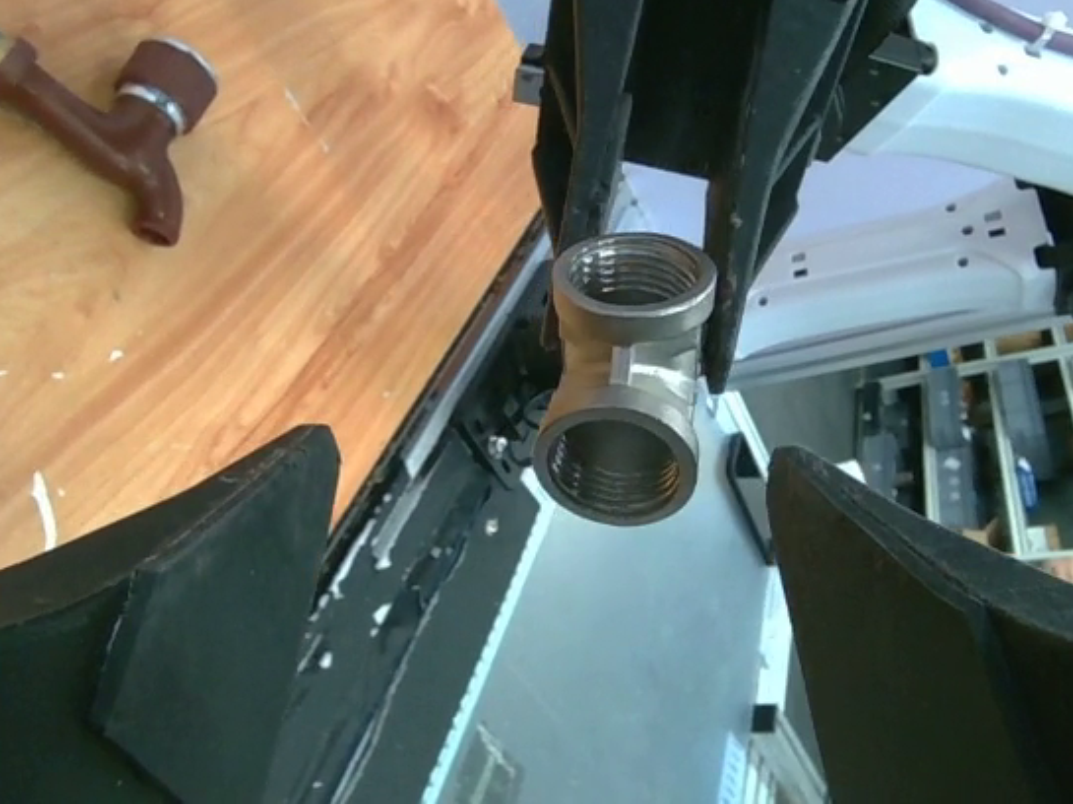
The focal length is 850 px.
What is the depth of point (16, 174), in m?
0.335
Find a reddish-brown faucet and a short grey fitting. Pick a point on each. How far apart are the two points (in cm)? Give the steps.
Reddish-brown faucet: pixel (117, 138), depth ~ 35.2 cm
Short grey fitting: pixel (615, 330), depth ~ 13.0 cm
Offset across the image ~ 20.8 cm
Depth offset = 35.2 - 13.0 = 22.2 cm
Straight-line distance = sqrt(offset across the image**2 + depth offset**2) = sqrt(20.8**2 + 22.2**2) = 30.4 cm
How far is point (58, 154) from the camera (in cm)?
35.2
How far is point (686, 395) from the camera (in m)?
0.136
